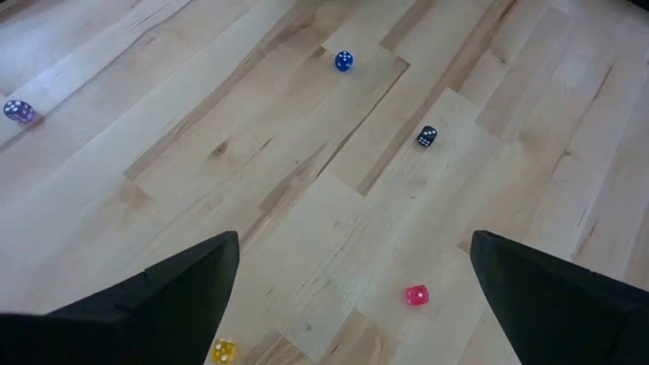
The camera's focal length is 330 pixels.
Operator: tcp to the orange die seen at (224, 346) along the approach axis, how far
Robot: 83 millimetres
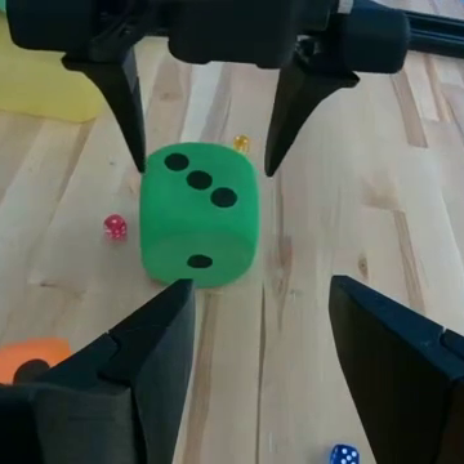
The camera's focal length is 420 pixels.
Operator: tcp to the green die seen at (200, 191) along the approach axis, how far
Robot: 162 millimetres
